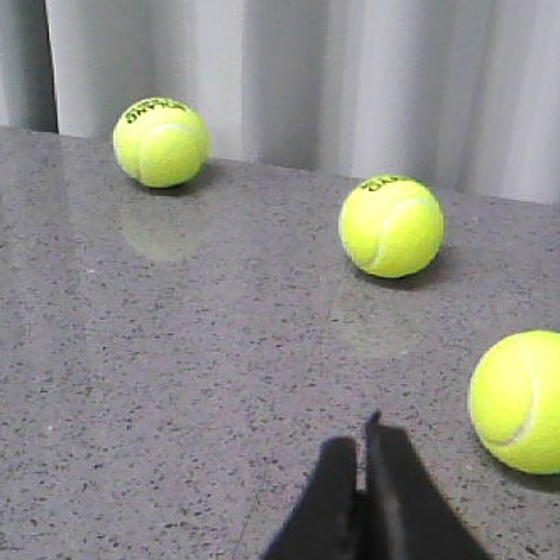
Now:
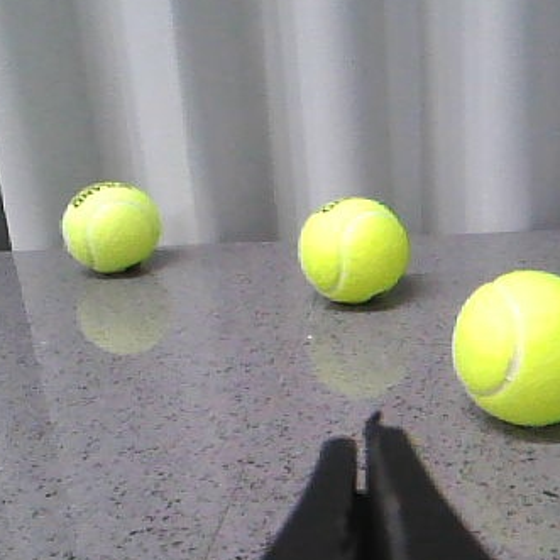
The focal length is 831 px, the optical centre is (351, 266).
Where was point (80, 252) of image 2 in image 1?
[129, 167]
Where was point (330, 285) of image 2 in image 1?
[365, 261]
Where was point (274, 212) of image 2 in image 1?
[319, 139]
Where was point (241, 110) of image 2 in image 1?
[301, 35]
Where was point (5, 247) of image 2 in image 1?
[53, 129]
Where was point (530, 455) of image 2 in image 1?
[520, 502]
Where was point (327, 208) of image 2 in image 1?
[373, 187]
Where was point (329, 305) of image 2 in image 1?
[359, 274]
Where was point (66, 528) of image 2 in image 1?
[111, 508]
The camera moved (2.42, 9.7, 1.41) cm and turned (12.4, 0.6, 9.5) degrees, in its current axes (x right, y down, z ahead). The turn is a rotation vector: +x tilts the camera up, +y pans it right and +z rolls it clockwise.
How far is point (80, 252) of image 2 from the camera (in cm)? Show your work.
Match in image 1: (129, 167)
Lens distortion: small
Without the rotation = (129, 167) rotated by (-12.4, -0.6, -9.5) degrees = (121, 386)
Disparity in y = 386 - 252 = 134 px
Pixels from centre = 386 - 266 = 120 px
Depth = (focal length * move down - pixels from centre * move ahead) / disparity = (831 * 9.7 - 120 * 1.41) / 134 = (8060.7 - 169.2) / 134 = 7891.5 / 134 = 58.9 cm
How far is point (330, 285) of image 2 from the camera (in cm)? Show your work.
Match in image 1: (365, 261)
Lens distortion: small
Without the rotation = (365, 261) rotated by (-12.4, -0.6, -9.5) degrees = (371, 441)
Disparity in y = 441 - 285 = 156 px
Pixels from centre = 441 - 266 = 175 px
Depth = (focal length * move down - pixels from centre * move ahead) / disparity = (831 * 9.7 - 175 * 1.41) / 156 = (8060.7 - 246.75) / 156 = 7813.95 / 156 = 50.1 cm
